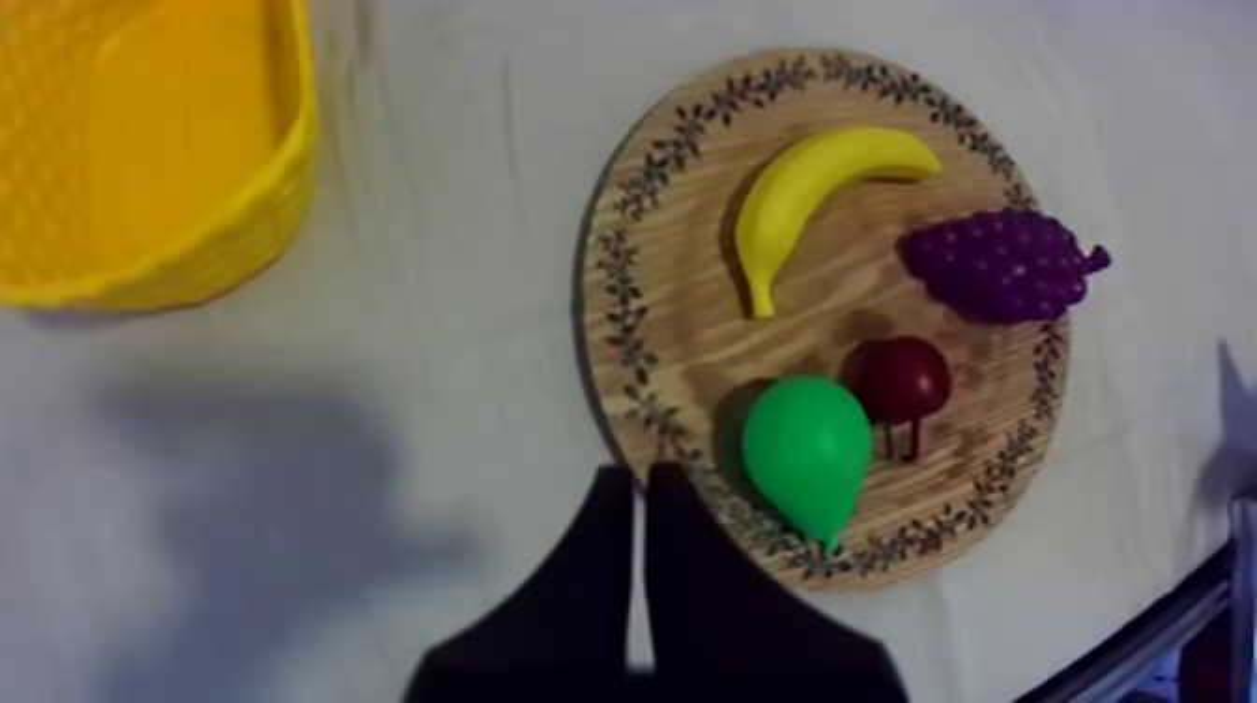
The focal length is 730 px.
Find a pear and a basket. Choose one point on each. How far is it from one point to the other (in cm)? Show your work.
Pear: pixel (809, 457), depth: about 34.3 cm
Basket: pixel (148, 148), depth: about 34.1 cm
Offset in the image plane: about 40.5 cm
Depth offset = 34.3 - 34.1 = 0.2 cm
Distance = sqrt(offset in the image plane^2 + depth offset^2) = sqrt(40.5^2 + 0.2^2) = 40.5 cm
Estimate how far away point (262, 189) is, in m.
0.245
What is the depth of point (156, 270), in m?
0.236
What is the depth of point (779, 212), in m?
0.378
